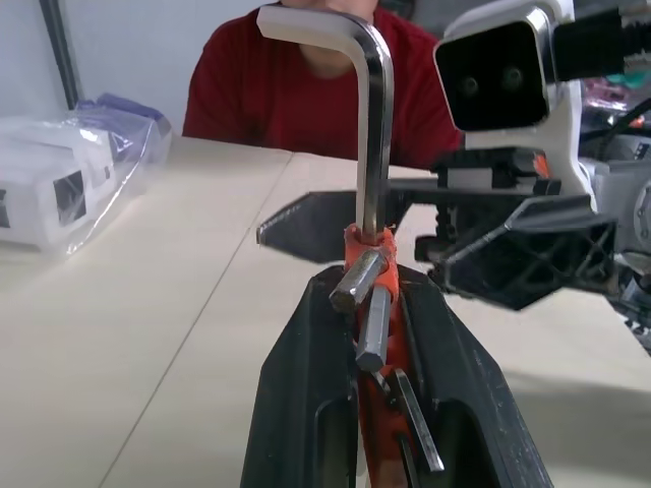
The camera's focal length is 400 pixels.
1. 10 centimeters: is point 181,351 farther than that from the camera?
yes
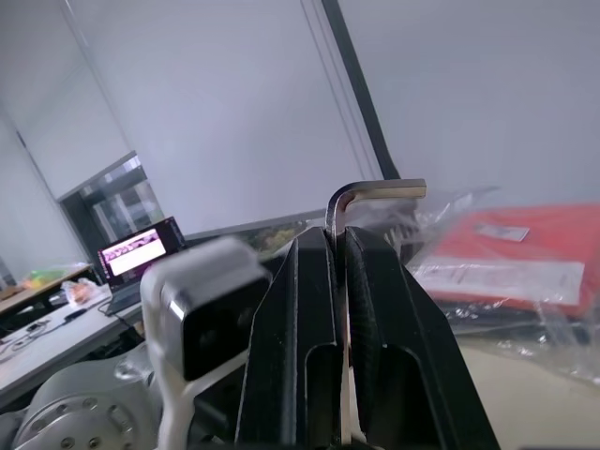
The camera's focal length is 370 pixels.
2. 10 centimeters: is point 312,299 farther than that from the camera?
no
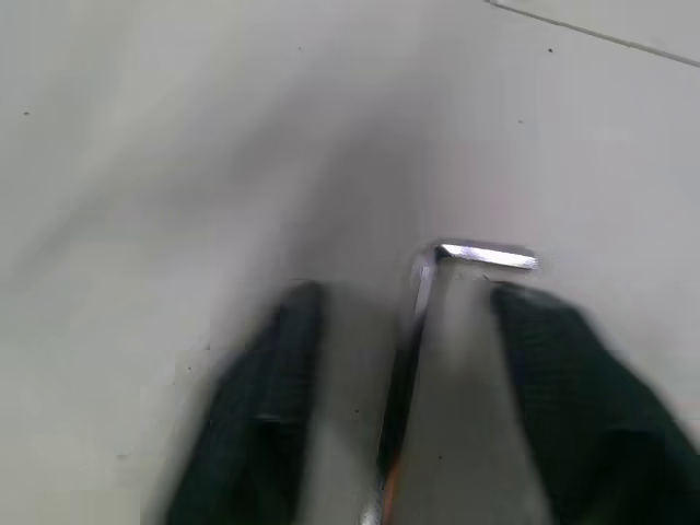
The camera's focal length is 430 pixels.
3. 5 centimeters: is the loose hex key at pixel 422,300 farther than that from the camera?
yes
